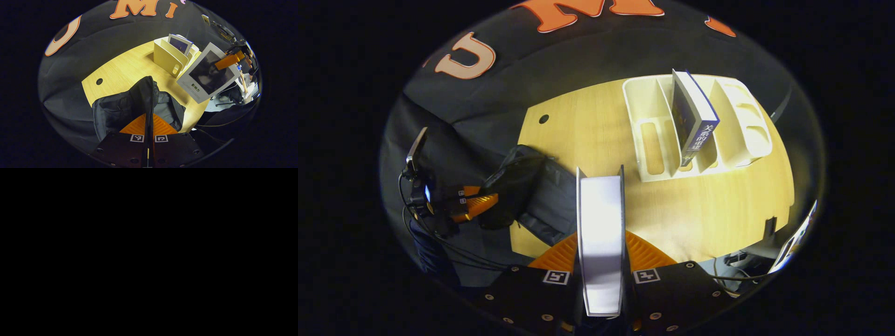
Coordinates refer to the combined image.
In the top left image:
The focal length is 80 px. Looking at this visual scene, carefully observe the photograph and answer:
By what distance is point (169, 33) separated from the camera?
63.2 cm

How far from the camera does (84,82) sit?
45.5cm

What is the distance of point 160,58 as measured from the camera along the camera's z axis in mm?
456

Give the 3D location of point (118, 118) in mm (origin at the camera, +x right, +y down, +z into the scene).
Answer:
(-142, 179, 301)

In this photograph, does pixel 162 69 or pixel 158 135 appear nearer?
pixel 158 135

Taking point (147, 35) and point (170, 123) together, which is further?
point (147, 35)

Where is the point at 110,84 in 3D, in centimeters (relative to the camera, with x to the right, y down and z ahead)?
(-25.1, -1.2, 45.5)

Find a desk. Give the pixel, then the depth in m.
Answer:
(198,107), 0.387 m

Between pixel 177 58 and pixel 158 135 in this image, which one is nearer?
pixel 158 135

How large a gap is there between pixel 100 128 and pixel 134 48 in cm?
76.8

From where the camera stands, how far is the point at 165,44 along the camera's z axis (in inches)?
16.39

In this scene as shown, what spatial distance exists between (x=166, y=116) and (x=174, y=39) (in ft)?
1.699

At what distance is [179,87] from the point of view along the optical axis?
453mm

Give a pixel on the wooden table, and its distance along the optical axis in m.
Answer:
(130, 68), 0.521 m

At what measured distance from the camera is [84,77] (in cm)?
46.4

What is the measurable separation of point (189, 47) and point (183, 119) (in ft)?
1.571

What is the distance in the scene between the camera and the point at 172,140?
0.056 metres

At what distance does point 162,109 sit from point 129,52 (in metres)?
0.601

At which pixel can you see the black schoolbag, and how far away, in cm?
[130, 105], 34.1 cm

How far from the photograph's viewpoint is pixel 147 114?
12.1cm

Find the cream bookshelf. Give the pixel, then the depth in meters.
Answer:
[170, 58], 0.387 meters
